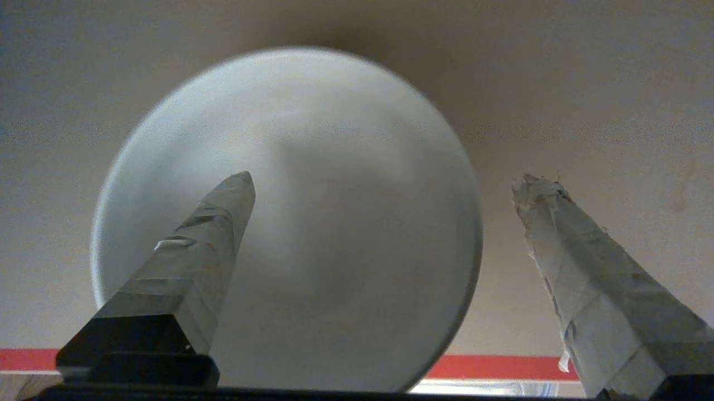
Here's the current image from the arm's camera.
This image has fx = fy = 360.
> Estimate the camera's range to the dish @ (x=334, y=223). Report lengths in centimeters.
Around 16.0 cm.
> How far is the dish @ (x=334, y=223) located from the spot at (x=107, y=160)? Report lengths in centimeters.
That's roughly 12.0 cm.
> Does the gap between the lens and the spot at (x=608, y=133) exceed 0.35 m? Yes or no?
No.
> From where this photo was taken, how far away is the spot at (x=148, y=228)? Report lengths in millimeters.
It's 123 mm away.
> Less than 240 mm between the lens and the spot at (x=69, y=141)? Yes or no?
Yes.
